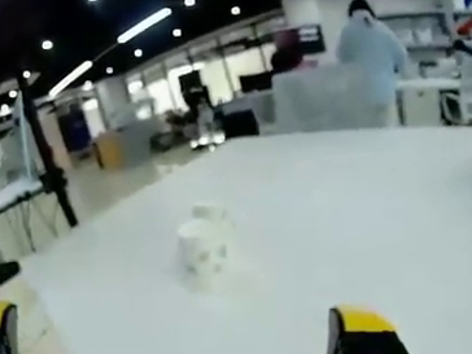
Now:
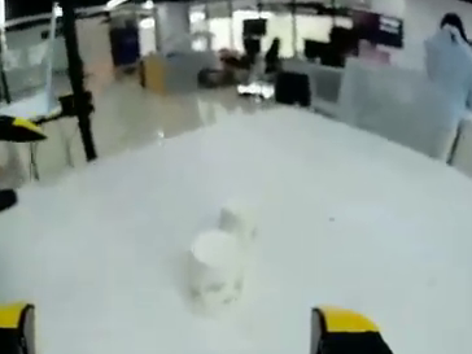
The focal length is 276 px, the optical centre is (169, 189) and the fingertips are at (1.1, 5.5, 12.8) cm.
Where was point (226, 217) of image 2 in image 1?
[199, 210]
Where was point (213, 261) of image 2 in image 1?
[197, 235]
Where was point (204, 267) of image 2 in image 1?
[193, 243]
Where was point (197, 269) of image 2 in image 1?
[188, 247]
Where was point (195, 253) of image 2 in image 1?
[182, 235]
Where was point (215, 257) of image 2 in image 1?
[198, 234]
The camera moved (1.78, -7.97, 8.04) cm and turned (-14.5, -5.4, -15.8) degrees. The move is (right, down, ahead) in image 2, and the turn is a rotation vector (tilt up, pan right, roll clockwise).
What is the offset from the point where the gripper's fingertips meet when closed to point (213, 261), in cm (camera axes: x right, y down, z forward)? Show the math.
Same point in image 1: (197, 235)
Lens distortion: small
Corrected for the turn = (197, 235) rotated by (14.5, 5.4, 15.8) degrees = (219, 175)
Parallax in y = 175 − 261 = -86 px
Pixels from centre = 175 − 189 = -14 px
Depth = (focal length × move down − pixels from centre × move ahead) / parallax = (276 × (-7.97) − (-14) × 8.04) / (-86) = (-2199.72 − (-112.56)) / (-86) = -2087.16 / (-86) = 24.3 cm
Right of the camera ≈ 4.0 cm
Down from the camera ≈ 6.6 cm
Offset = (right, down, depth) − fingertips = (4.0, 6.6, 24.3) − (1.1, 5.5, 12.8) = (2.9, 1.1, 11.5) cm
Is that point where the fingertips would close? no
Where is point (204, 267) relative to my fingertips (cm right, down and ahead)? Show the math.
Same point in image 1: (193, 243)
Lens distortion: small
Corrected for the turn = (193, 243) rotated by (14.5, 5.4, 15.8) degrees = (213, 181)
Parallax in y = 181 − 267 = -86 px
Pixels from centre = 181 − 189 = -8 px
Depth = (focal length × move down − pixels from centre × move ahead) / parallax = (276 × (-7.97) − (-8) × 8.04) / (-86) = (-2199.72 − (-64.32)) / (-86) = -2135.4 / (-86) = 24.8 cm
Right of the camera ≈ 3.2 cm
Down from the camera ≈ 7.3 cm
Offset = (right, down, depth) − fingertips = (3.2, 7.3, 24.8) − (1.1, 5.5, 12.8) = (2.1, 1.8, 12.0) cm
Is that point where the fingertips would close? no
